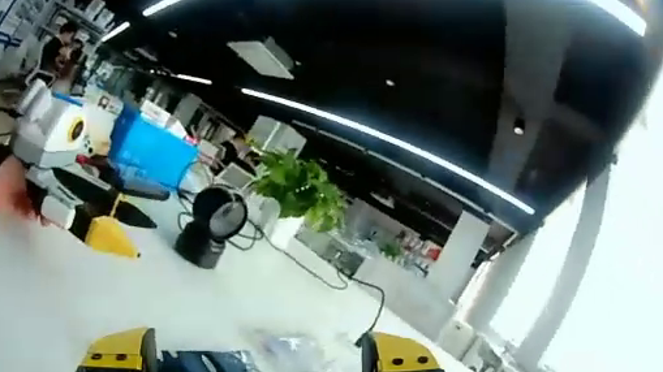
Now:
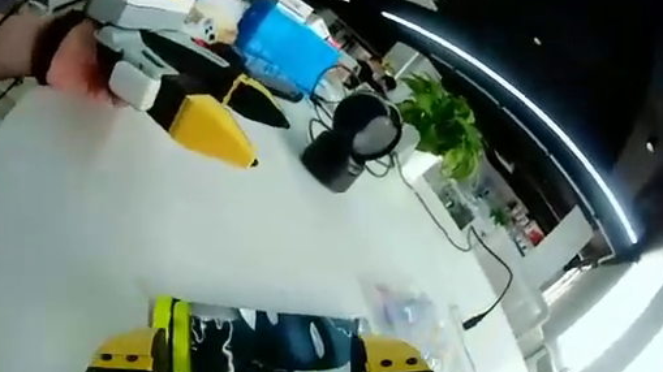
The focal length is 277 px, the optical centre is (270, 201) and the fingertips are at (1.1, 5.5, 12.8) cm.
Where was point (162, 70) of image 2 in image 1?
[74, 202]
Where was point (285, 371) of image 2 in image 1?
out of view
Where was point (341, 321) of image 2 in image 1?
[226, 353]
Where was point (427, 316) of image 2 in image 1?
[310, 344]
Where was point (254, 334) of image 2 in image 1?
[163, 364]
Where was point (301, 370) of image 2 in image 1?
out of view
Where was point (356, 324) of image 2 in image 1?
[239, 355]
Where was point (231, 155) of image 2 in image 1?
[122, 251]
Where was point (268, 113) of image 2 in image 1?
[141, 220]
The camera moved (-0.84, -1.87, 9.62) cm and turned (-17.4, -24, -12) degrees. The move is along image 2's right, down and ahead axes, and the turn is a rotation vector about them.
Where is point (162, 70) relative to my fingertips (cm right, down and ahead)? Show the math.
Match in image 1: (74, 202)
Lens distortion: too large to triangulate
Depth by eye ≈ 13.4 cm
Right of the camera ≈ -6.1 cm
Down from the camera ≈ -7.3 cm
From the fingertips = (right, down, depth) - fingertips = (-6.1, -7.3, 13.4) - (1.1, 5.5, 12.8) = (-7.2, -12.8, 0.6) cm
Would the fingertips close on that exact spot? no
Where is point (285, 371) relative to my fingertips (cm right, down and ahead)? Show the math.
Match in image 1: out of view, so can't triangulate
Depth by eye ≈ 13.5 cm
Right of the camera ≈ 0.9 cm
Down from the camera ≈ 9.6 cm
From the fingertips = (right, down, depth) - fingertips = (0.9, 9.6, 13.5) - (1.1, 5.5, 12.8) = (-0.2, 4.1, 0.7) cm
Would the fingertips close on that exact spot? no
